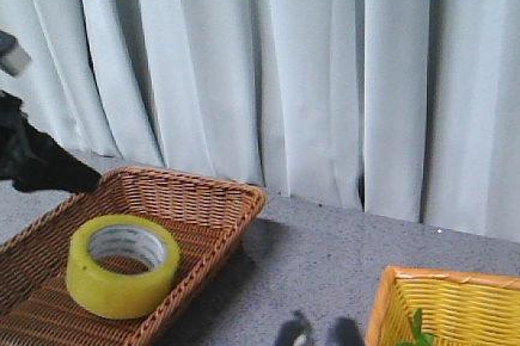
[request] Width across the yellow tape roll, please. Measure in centimeters. Number only.
[reply] 11.2
[request] What's the depth to the yellow tape roll in centimeters? Number only.
[reply] 60.2
